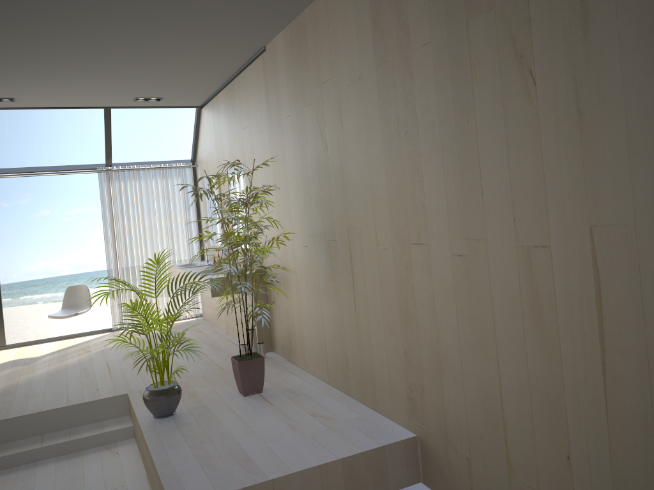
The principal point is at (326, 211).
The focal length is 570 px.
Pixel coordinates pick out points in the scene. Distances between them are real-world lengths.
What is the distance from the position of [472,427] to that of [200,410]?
6.59 ft

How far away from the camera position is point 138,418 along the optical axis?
387 cm

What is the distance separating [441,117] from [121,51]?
3.05 meters

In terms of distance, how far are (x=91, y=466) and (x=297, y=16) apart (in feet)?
11.4

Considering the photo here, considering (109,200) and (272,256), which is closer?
(272,256)

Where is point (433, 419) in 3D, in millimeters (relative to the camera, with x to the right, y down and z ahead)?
(568, 1115, 3021)

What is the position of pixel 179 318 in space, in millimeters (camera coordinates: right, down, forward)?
(-1967, 1433, 7522)

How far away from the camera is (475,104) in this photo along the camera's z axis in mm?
2504

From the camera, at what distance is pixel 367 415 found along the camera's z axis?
11.6ft

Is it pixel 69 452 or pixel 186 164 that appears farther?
pixel 186 164

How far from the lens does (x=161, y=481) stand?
9.52 feet

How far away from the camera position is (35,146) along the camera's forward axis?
1612 cm

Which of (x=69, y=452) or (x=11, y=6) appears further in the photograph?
(x=69, y=452)

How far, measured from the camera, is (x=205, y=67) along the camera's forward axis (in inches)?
211

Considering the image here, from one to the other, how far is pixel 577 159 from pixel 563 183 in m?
0.11

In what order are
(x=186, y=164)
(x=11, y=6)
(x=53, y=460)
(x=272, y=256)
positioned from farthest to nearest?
(x=186, y=164), (x=272, y=256), (x=53, y=460), (x=11, y=6)

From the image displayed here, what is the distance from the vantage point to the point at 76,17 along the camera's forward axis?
381cm

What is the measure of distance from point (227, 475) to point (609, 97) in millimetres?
2482

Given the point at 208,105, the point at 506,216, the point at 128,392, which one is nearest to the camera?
the point at 506,216

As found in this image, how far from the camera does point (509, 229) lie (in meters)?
2.38

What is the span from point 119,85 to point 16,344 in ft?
11.4

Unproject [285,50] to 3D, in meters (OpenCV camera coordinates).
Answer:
(-0.32, -1.26, 4.45)

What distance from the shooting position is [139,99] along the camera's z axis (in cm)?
651
